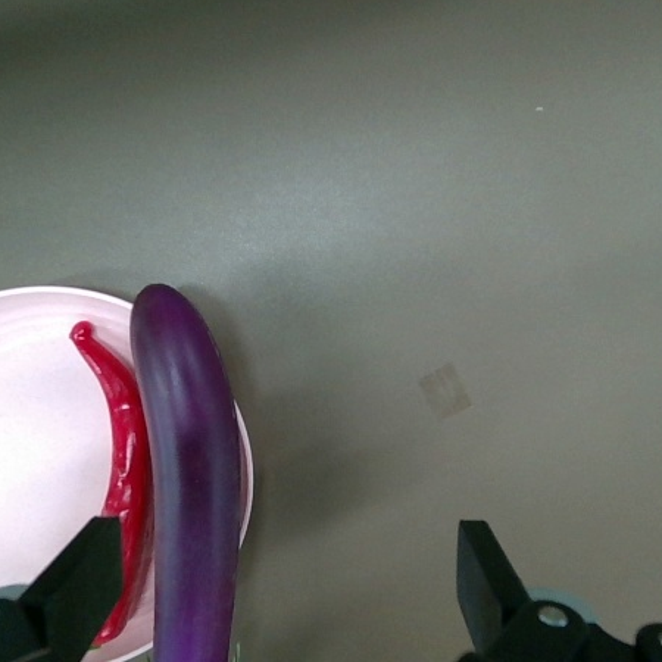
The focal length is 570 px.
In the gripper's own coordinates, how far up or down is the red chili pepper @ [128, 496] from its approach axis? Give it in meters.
0.038 down
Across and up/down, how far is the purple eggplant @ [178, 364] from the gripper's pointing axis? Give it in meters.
0.056 left, 0.033 up
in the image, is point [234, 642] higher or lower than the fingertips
lower
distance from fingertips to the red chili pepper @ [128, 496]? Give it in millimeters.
151
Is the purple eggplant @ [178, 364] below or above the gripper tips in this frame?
above
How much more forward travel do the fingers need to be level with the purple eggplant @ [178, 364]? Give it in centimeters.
9.0
